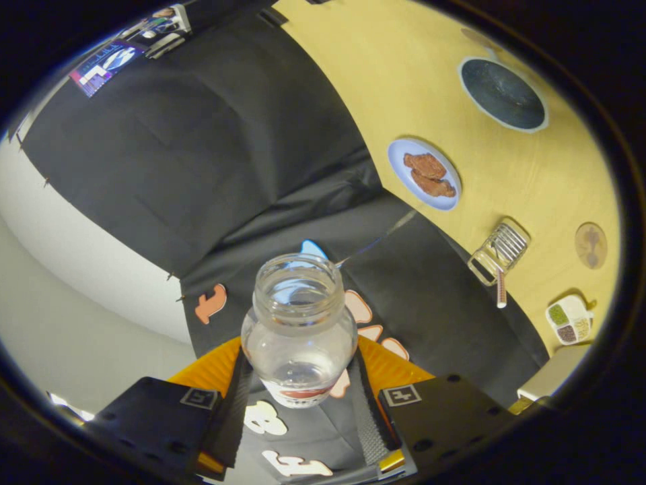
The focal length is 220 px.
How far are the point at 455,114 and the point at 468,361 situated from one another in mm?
676

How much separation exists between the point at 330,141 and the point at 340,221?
16.24 inches

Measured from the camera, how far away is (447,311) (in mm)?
553

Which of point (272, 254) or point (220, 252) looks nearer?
point (272, 254)

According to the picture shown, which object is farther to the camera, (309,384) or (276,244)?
(276,244)

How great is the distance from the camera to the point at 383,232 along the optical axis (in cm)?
77.7

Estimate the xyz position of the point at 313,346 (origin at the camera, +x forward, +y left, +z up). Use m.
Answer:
(0.095, 0.003, -0.057)

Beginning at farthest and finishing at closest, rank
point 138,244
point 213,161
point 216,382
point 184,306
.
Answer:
1. point 184,306
2. point 138,244
3. point 213,161
4. point 216,382

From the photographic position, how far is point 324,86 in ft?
2.096

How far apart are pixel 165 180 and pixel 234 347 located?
36.89 inches

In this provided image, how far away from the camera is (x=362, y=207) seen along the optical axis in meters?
0.870

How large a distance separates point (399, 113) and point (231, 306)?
110.3cm

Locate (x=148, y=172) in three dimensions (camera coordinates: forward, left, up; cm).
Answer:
(64.5, 69.9, 34.4)

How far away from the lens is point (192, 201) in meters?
0.865

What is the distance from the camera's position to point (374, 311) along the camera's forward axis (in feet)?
2.189

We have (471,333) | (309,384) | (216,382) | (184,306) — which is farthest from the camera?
(184,306)

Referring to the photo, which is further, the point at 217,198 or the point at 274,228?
the point at 274,228

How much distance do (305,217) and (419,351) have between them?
781mm

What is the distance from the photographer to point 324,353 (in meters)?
0.096

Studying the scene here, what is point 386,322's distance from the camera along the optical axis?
63.0cm

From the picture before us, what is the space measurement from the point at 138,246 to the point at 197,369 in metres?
1.288

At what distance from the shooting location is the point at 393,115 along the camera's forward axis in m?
0.343

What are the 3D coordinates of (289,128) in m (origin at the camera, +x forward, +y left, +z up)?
(0.765, 0.122, 0.524)
